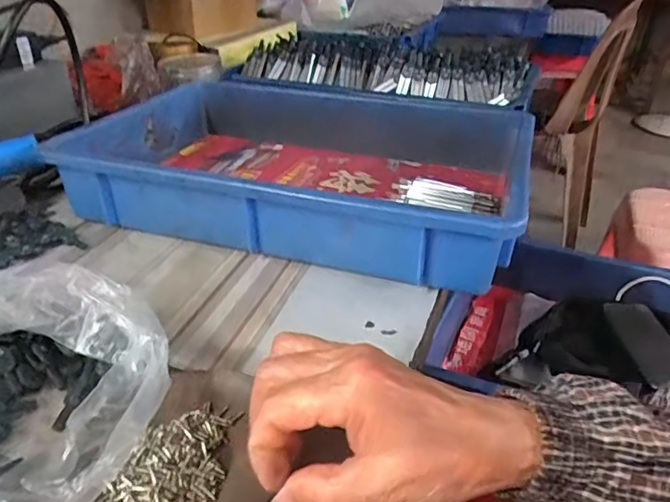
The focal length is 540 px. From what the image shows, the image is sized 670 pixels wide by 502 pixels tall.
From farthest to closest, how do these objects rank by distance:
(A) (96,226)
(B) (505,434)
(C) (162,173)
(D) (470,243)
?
(A) (96,226), (C) (162,173), (D) (470,243), (B) (505,434)

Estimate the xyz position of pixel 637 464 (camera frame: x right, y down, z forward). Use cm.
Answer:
(13.8, 9.7, 24.5)

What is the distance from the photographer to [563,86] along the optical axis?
2.366 meters

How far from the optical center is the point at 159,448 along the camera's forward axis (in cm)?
28.0

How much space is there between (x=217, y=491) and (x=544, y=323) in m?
0.445

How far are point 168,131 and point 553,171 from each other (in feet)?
6.847

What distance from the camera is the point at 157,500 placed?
25.6 cm

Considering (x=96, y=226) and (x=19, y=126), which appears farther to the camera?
(x=19, y=126)

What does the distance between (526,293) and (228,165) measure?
0.416m

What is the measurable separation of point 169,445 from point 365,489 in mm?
115

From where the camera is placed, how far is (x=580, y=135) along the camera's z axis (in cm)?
162.3

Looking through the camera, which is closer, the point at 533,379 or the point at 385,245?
the point at 385,245

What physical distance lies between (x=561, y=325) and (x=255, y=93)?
46.2 centimetres

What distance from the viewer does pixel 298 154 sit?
2.256 feet

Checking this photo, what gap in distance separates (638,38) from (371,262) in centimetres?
261.2

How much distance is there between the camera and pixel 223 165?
0.658m

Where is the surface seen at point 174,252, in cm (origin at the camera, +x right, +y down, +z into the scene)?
(-14.7, 0.1, 49.2)

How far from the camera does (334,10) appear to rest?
3.914 feet

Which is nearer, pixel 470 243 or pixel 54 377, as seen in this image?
pixel 54 377

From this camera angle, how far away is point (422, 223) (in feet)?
1.292

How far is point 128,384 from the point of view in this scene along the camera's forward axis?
0.314 m

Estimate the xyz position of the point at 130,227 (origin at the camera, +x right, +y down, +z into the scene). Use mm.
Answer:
(-197, -23, 518)

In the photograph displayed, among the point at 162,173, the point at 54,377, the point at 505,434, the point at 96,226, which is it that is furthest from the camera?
the point at 96,226
